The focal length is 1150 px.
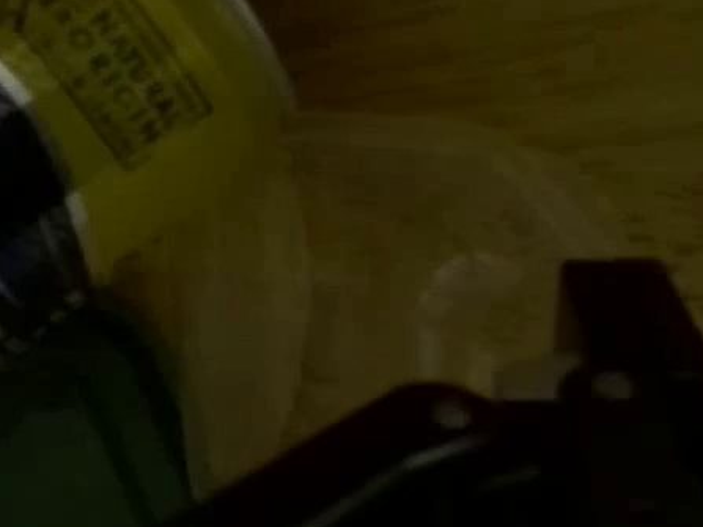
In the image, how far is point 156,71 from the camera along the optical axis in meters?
0.160

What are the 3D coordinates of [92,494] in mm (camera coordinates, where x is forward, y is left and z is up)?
(223, 49, -44)

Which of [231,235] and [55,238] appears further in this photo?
[231,235]

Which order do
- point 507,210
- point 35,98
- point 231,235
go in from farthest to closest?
point 231,235, point 507,210, point 35,98

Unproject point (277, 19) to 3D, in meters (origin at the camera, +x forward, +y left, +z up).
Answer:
(0.201, 0.013, 0.043)

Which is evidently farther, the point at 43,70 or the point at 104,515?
the point at 104,515

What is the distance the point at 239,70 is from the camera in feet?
0.543

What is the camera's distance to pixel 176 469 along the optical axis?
0.751 ft

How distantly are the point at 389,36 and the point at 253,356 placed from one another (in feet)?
0.251

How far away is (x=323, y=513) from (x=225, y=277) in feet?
0.425

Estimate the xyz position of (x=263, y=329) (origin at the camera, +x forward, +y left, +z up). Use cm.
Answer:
(23.7, 1.8, -1.3)

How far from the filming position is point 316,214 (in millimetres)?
233

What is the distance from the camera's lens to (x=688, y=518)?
0.317 ft

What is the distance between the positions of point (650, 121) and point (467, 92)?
0.033m

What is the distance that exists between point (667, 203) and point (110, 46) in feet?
0.294

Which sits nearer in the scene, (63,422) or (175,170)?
(175,170)

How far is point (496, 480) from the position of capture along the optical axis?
0.120m

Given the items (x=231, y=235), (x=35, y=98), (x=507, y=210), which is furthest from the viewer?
(x=231, y=235)

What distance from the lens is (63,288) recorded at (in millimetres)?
168

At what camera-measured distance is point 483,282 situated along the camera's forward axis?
0.711 feet

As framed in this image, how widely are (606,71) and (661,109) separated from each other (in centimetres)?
1.0

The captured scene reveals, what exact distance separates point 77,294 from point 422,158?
0.231 feet

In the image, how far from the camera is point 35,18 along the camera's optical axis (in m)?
0.155
